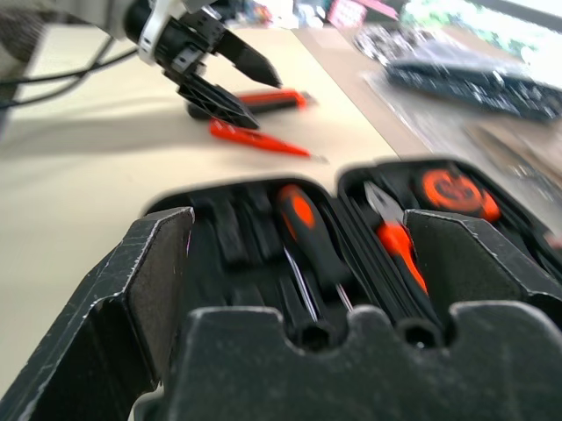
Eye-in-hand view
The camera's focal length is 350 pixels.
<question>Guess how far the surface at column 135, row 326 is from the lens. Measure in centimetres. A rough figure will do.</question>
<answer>6</answer>
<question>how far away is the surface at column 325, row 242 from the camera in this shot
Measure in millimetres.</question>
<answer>236</answer>
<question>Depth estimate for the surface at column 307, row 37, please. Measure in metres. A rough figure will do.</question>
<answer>0.62</answer>
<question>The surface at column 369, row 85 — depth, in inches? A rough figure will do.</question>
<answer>20</answer>
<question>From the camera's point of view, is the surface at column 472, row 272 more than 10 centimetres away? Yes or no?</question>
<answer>No</answer>
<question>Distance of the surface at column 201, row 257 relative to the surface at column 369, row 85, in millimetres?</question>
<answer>381</answer>
